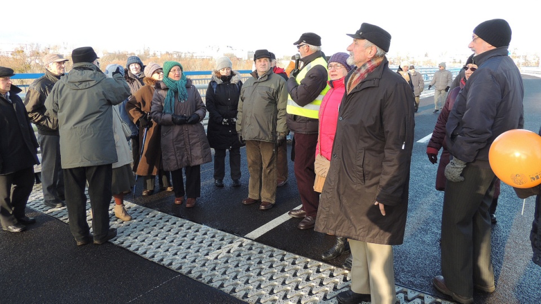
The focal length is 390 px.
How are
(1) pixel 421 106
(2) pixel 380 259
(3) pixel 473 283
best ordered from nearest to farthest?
1. (2) pixel 380 259
2. (3) pixel 473 283
3. (1) pixel 421 106

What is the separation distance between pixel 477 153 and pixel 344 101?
1090 mm

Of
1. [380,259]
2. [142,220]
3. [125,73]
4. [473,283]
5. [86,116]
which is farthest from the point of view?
[125,73]

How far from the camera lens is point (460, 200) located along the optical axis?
9.97ft

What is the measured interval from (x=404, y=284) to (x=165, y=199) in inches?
142

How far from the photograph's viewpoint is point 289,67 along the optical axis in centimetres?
669

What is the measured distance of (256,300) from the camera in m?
3.13

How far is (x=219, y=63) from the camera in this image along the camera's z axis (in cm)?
593

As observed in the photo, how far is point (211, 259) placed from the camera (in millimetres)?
3852

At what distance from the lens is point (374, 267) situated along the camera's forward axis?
278 centimetres

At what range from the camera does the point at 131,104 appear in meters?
5.60

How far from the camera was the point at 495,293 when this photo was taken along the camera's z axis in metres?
3.21

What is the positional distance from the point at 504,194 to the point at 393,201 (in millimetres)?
4039

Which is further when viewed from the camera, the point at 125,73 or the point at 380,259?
the point at 125,73

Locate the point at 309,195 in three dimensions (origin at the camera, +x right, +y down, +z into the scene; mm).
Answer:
(465, 512, 4652)

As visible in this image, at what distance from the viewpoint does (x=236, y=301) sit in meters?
3.13

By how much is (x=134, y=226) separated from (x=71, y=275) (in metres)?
1.16

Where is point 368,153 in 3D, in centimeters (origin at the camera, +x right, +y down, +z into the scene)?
(66, 1, 265)

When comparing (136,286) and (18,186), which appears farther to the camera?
(18,186)

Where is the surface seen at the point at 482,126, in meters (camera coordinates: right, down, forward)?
(1.51, -0.18, 2.80)

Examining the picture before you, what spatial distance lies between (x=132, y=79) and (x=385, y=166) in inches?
202

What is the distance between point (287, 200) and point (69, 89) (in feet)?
10.2

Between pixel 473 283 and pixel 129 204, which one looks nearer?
pixel 473 283
